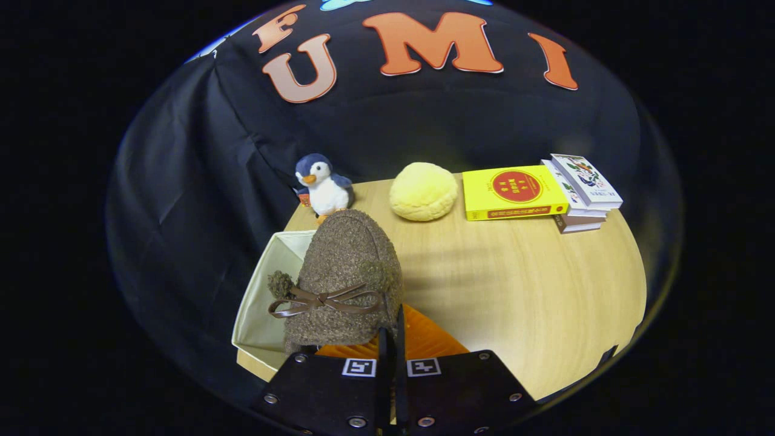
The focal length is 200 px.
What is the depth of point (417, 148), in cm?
62.6
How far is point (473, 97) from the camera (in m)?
0.422
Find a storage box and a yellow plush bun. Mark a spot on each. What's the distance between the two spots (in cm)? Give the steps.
Storage box: at (259, 329), depth: about 25.1 cm
Yellow plush bun: at (424, 188), depth: about 43.3 cm
Difference in the image plane: about 44.0 cm
Depth difference = 43.3 - 25.1 = 18.2 cm
Straight-line distance = sqrt(difference in the image plane^2 + depth difference^2) = sqrt(44.0^2 + 18.2^2) = 47.6 cm
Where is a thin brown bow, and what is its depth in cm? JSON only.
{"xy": [335, 297], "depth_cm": 11.6}
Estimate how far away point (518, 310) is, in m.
0.289
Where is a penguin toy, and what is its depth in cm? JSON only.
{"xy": [332, 195], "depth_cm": 53.7}
